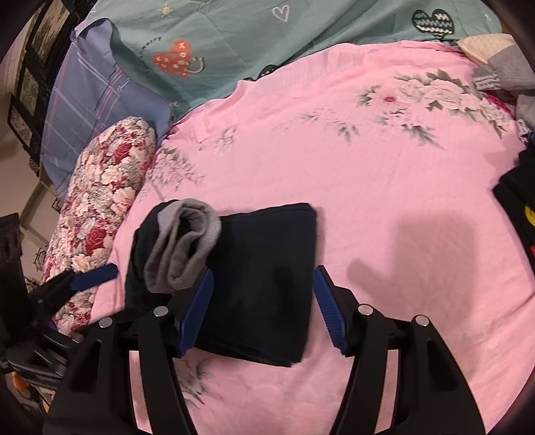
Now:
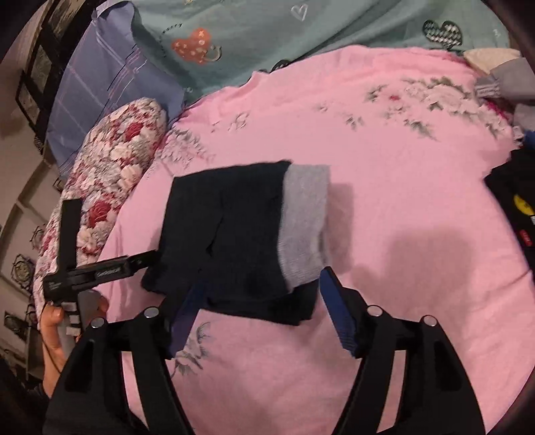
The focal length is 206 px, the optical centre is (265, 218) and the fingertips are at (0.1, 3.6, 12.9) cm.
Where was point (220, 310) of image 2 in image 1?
[218, 349]
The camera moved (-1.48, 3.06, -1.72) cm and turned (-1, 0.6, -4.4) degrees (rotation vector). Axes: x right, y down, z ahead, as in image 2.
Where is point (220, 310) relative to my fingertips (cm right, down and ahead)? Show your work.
Match in image 1: (218, 349)
Lens distortion: too large to triangulate
Estimated depth: about 18.2 cm
Right of the camera: about -4.3 cm
Down from the camera: about 8.9 cm
From the fingertips = (right, down, depth) - fingertips = (-4.3, 8.9, 18.2) - (0.1, 3.6, 12.9) = (-4.4, 5.3, 5.3) cm
Between the fingers? no
